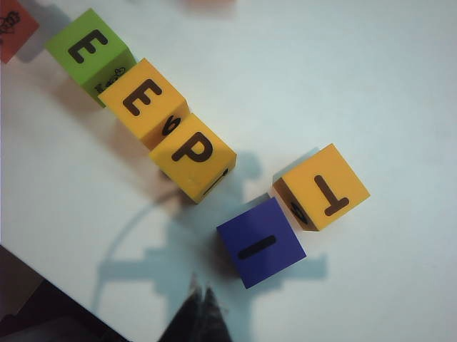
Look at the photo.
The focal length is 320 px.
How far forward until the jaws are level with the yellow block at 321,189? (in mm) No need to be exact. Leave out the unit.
146
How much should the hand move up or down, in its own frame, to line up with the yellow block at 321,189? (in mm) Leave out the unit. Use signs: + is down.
62
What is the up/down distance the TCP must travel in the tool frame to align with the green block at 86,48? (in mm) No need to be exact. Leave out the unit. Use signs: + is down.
-27
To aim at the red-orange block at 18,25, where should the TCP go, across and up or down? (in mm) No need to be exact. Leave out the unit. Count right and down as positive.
-195, -40
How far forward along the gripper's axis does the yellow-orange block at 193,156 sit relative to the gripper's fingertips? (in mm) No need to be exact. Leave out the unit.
159
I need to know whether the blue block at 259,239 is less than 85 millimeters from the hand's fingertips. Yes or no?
No.
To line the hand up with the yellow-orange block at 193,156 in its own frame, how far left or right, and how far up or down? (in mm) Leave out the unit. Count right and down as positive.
-25, 42
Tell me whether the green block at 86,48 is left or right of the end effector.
left
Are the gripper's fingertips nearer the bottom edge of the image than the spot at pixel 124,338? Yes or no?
No.
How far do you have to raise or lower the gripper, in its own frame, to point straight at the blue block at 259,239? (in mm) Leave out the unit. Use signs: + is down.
90
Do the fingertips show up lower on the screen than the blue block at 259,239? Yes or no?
Yes.
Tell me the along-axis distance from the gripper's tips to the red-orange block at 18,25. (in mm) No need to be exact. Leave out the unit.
259
